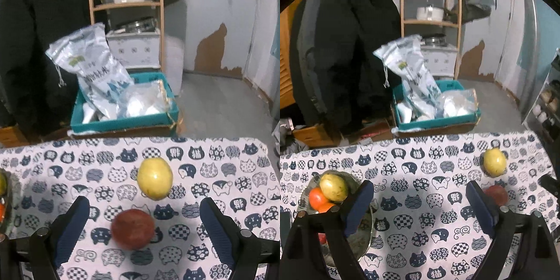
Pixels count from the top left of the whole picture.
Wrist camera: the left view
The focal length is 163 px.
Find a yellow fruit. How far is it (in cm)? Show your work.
Location: (155, 177)
Endpoints: (150, 158), (160, 199)
Size in the image = sqrt((160 - 150)^2 + (199 - 158)^2) = 42 px
Actual size: about 8.2 cm
Distance = focal length * actual size / size in the image = 163 * 8.2 / 42 = 31.8 cm
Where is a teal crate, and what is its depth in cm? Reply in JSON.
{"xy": [124, 117], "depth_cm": 51.0}
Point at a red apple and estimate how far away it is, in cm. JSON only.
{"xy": [132, 228], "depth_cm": 23.2}
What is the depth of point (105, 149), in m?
0.378
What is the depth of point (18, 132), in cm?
74.1
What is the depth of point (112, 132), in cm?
51.2
